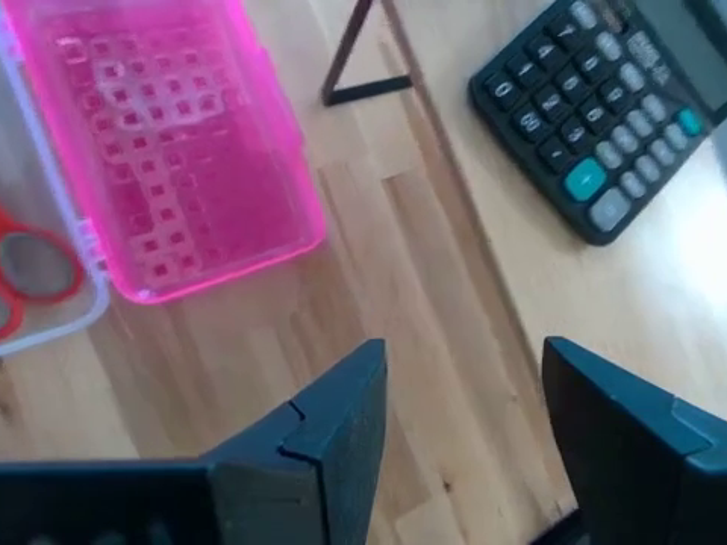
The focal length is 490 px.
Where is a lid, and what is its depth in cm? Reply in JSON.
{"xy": [165, 108], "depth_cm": 33.7}
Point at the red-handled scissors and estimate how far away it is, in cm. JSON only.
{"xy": [3, 264], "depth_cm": 28.2}
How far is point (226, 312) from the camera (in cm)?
33.7
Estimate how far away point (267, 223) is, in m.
0.352
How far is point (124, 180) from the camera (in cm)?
32.1
